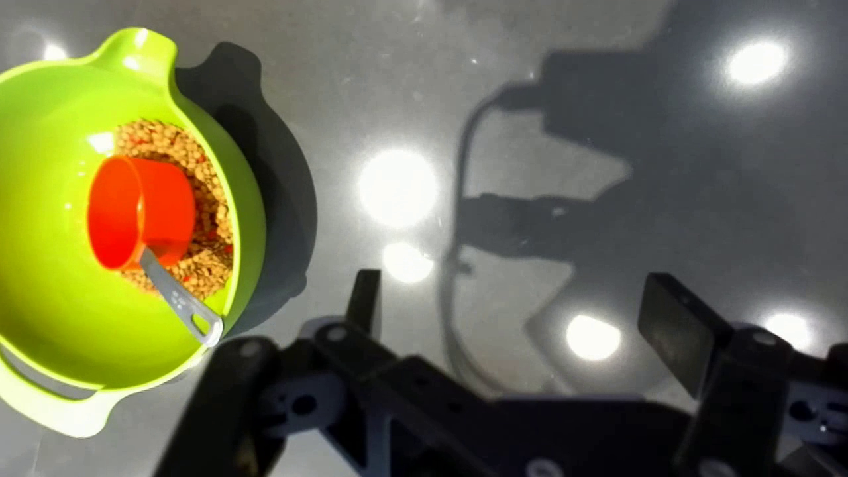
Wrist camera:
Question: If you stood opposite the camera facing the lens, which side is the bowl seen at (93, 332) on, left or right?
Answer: right

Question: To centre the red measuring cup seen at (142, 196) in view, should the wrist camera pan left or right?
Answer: left

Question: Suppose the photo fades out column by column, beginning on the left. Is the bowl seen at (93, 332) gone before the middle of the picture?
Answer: yes

